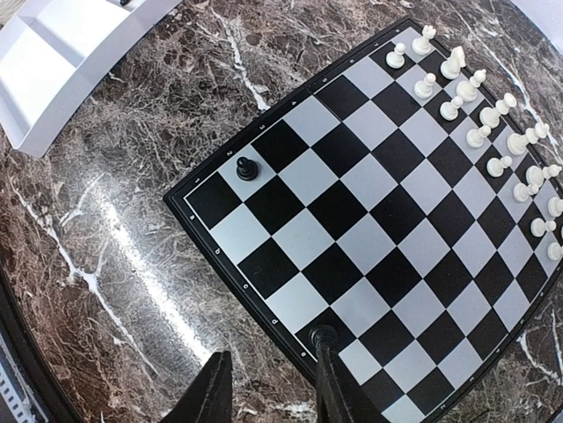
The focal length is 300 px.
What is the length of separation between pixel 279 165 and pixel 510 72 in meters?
0.28

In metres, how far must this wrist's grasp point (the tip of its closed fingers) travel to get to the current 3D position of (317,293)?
0.11

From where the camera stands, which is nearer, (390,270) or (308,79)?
(390,270)

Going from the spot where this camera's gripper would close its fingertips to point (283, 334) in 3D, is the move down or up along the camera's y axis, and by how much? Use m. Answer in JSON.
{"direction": "down", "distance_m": 0.033}

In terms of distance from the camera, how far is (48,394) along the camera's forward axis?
8.57 inches

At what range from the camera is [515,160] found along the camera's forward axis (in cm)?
20.0

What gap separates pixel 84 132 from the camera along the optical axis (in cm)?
25.6

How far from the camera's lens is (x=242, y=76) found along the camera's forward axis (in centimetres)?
24.9

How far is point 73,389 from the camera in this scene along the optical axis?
0.715ft

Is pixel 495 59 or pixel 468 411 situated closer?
pixel 468 411

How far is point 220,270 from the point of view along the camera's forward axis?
20.9 cm

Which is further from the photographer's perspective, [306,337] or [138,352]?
[138,352]

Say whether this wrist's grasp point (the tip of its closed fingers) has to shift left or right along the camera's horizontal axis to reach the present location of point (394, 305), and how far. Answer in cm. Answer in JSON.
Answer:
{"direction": "right", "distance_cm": 8.5}

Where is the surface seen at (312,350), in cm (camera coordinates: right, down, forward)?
(2.7, 9.6, 19.4)

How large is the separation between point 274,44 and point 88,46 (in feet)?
0.74

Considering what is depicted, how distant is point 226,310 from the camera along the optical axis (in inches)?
8.67

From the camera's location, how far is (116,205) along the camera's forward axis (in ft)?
0.79

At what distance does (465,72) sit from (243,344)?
0.30m

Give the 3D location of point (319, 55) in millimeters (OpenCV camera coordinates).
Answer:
(42, -141, 246)

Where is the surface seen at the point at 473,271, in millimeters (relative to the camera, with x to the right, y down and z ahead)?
(152, 45, 192)

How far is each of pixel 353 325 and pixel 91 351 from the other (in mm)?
230

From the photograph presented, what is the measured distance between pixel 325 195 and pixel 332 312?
0.08 m

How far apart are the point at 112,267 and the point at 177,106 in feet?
0.50

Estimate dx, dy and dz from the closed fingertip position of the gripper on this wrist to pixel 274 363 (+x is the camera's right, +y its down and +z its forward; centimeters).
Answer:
(0.1, 6.3, 11.7)

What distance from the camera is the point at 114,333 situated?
224 mm
